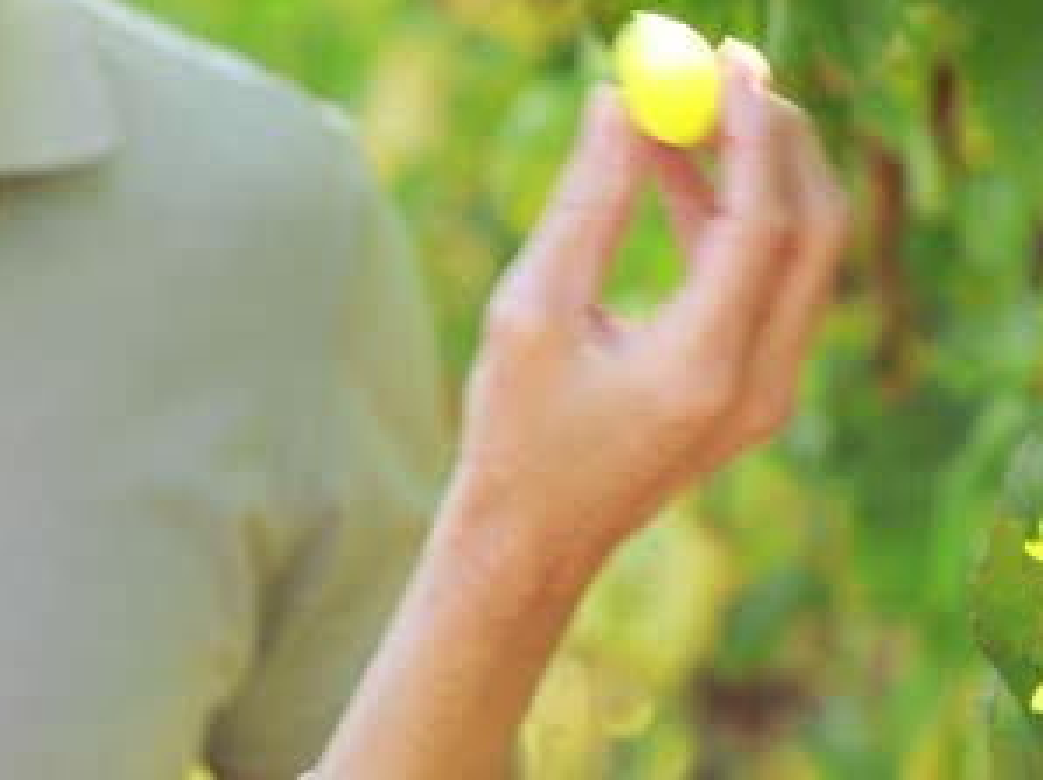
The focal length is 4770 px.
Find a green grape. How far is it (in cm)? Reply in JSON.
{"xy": [670, 78], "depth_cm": 90.4}
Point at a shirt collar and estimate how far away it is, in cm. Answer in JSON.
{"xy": [22, 64], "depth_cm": 119.1}
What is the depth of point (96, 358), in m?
1.16
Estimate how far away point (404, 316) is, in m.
1.26
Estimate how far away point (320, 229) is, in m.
1.23
